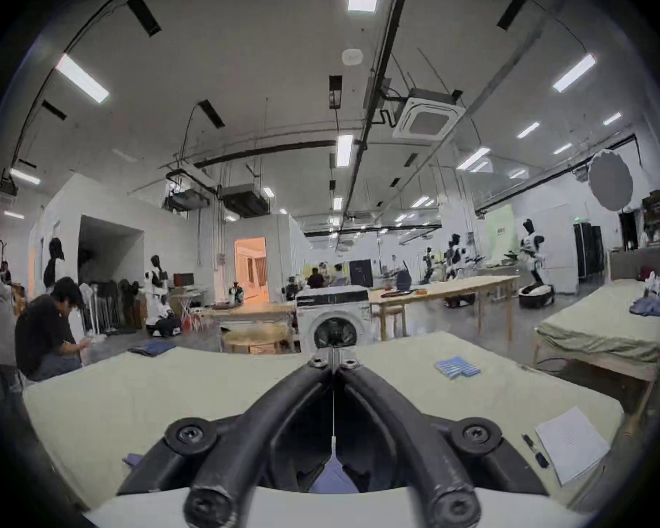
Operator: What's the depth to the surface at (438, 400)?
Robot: 50.4 cm
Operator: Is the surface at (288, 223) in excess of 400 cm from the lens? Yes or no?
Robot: yes
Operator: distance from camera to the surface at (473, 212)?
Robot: 577.9 cm
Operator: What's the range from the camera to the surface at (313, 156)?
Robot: 694.1 cm
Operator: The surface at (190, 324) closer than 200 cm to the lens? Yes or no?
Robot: no
